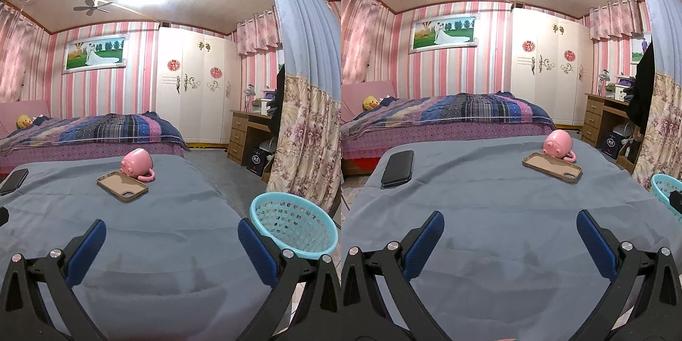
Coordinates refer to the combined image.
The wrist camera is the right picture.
- excess range of the spot at pixel [505, 72] relative to the black phone located at [398, 168]: 91.2 in
- the spot at pixel [560, 73] observed depth: 90.3 in
- the grey tablecloth located at [499, 204] z distance from camera: 11.1 in
- which farther the plaid blanket located at [446, 115] vs the spot at pixel [521, 288]: the plaid blanket located at [446, 115]
- distance camera to the spot at pixel [499, 51]: 95.1 in
- direct distance the grey tablecloth located at [499, 204]–the spot at pixel [499, 51]: 123.3 in
